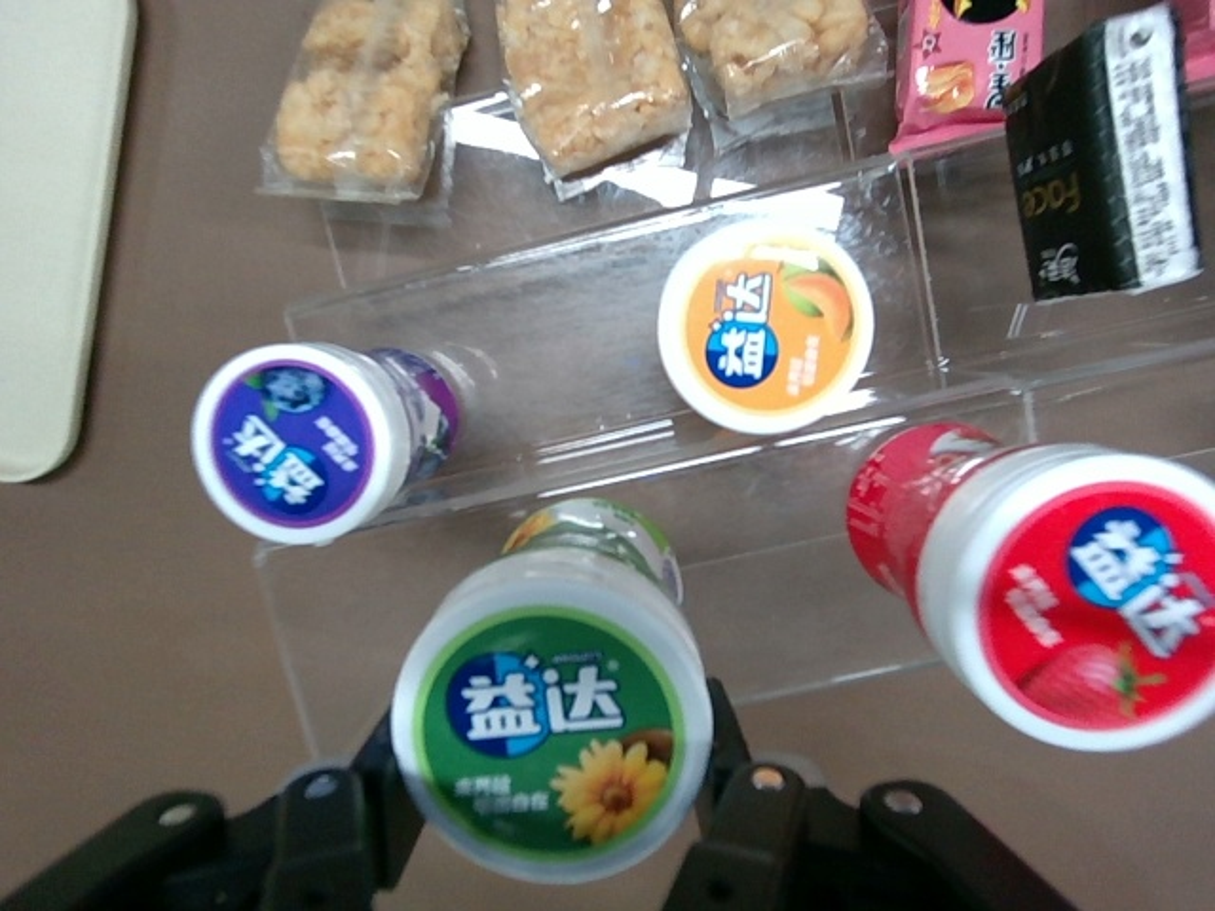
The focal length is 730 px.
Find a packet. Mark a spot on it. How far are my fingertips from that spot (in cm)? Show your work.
Where the fingertips would meet: pixel (569, 708), depth ≈ 15.5 cm
Packet: pixel (355, 128), depth ≈ 29.6 cm
Forward = object depth - fingertip depth = 29.6 - 15.5 = 14.1 cm
Right of the fingertips ≈ -9.6 cm
Down from the fingertips ≈ -18.7 cm
Total distance = √(forward² + right² + down²) = √(14.1² + (-9.6)² + (-18.7)²) = 25.3 cm
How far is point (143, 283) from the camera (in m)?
0.36
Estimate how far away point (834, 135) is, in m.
0.33
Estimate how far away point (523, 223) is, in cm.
34.8
